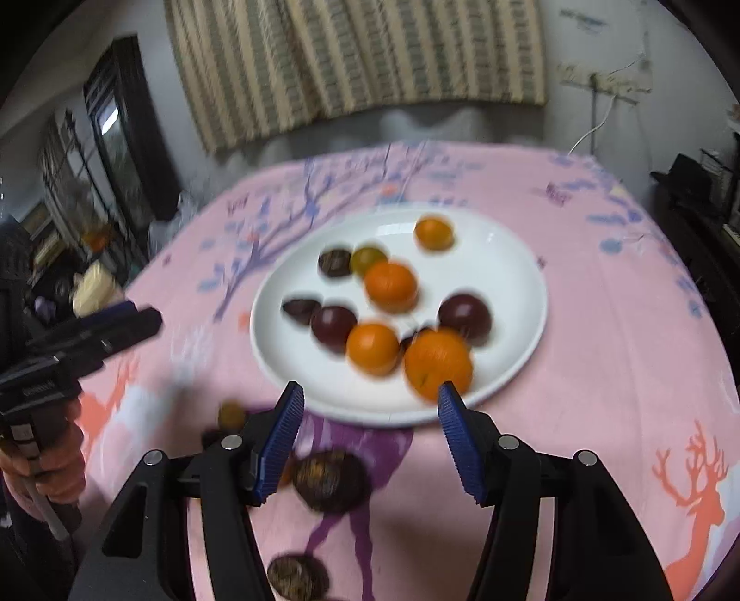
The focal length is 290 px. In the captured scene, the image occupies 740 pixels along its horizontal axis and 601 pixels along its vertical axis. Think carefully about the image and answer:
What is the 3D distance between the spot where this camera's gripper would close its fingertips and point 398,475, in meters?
0.073

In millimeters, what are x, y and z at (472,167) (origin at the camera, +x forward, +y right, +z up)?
(450, 186, 273)

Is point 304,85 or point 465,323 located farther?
point 304,85

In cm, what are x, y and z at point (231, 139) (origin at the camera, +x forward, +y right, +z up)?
(93.4, -59.3, 74.5)

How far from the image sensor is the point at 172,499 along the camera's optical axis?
0.167ft

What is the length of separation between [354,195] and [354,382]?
1.100 ft

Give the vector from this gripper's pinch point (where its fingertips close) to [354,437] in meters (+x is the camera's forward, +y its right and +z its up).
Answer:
(0.052, -0.013, -0.046)

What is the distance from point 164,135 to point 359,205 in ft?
5.184

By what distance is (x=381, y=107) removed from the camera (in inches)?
32.90

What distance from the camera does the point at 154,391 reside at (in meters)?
0.244

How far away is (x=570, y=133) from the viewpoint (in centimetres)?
67.7

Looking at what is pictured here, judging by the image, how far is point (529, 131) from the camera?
74.1 centimetres

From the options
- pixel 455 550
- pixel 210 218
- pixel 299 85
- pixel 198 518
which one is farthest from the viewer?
pixel 299 85

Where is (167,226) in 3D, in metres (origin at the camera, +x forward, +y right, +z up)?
(1.041, -0.959, 0.416)

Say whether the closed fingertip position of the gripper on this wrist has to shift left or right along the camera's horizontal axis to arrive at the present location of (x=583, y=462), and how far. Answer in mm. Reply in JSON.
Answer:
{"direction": "right", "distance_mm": 61}

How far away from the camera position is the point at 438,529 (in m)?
0.129

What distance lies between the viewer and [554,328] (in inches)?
7.85

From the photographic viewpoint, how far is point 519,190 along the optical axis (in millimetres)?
367

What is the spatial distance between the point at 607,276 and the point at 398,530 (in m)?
0.290

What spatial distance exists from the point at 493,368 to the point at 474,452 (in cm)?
11.6

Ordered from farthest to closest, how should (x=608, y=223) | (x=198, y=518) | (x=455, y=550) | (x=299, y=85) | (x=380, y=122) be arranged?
(x=380, y=122), (x=299, y=85), (x=608, y=223), (x=198, y=518), (x=455, y=550)

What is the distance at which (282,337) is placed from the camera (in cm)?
24.3

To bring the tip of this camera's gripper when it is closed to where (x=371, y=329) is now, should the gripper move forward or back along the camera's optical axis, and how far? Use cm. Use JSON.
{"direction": "forward", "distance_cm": 6.2}

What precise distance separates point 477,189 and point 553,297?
0.243m

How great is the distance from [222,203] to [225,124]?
652mm

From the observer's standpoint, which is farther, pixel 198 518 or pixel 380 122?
pixel 380 122

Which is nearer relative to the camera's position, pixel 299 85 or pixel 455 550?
pixel 455 550
